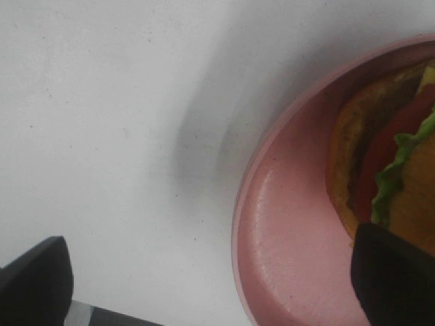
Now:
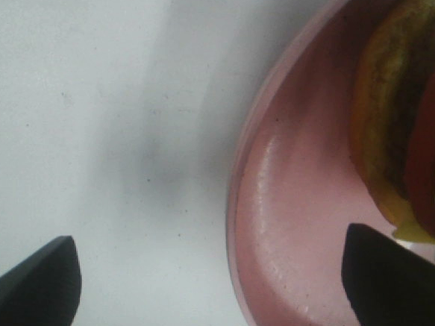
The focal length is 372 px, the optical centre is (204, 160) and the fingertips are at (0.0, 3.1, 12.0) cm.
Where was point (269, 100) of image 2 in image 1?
[269, 145]
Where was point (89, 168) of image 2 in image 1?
[135, 183]
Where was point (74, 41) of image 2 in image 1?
[137, 94]
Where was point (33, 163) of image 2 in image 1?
[96, 176]
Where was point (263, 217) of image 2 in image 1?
[259, 230]
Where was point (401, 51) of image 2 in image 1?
[360, 120]
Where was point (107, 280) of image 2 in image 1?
[136, 268]
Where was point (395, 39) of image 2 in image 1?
[356, 113]
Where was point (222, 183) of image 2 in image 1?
[231, 202]
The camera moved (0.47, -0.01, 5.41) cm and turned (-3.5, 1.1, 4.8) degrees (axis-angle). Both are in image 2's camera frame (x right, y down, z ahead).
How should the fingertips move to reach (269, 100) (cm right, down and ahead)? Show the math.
In image 1: (269, 145)
Lens distortion: small
Without the rotation = (269, 145) rotated by (3.5, -1.1, -4.8) degrees = (260, 117)
Shift in y = 117 − 100 = 17 px
Pixels from centre = 117 − 160 = -43 px
Depth = (focal length × move down − pixels from centre × move ahead) / shift = (372 × (-0.01) − (-43) × 5.41) / 17 = (-3.72 − (-232.63)) / 17 = 228.91 / 17 = 13.5 cm
Right of the camera = (x − centre x) × depth / focal length = (269 − 204) × 13.5 / 372 = 2.4 cm
Down from the camera = (y − centre y) × depth / focal length = (100 − 160) × 13.5 / 372 = -2.2 cm
Offset = (right, down, depth) − fingertips = (2.4, -2.2, 13.5) − (0.0, 3.1, 12.0) = (2.4, -5.3, 1.5) cm
Between the fingers? no
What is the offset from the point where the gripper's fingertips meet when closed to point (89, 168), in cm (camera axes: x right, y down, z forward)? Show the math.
In image 1: (135, 183)
Lens distortion: small
Without the rotation = (135, 183) rotated by (3.5, -1.1, -4.8) degrees = (129, 166)
Shift in x = 129 − 89 = 40 px
Pixels from centre = 129 − 204 = -75 px
Depth = (focal length × move right − pixels from centre × move ahead) / shift = (372 × 0.47 − (-75) × 5.41) / 40 = (174.84 − (-405.75)) / 40 = 580.59 / 40 = 14.5 cm
Right of the camera = (x − centre x) × depth / focal length = (89 − 204) × 14.5 / 372 = -4.5 cm
Down from the camera = (y − centre y) × depth / focal length = (168 − 160) × 14.5 / 372 = 0.3 cm
Offset = (right, down, depth) − fingertips = (-4.5, 0.3, 14.5) − (0.0, 3.1, 12.0) = (-4.5, -2.8, 2.5) cm
Between the fingers? no
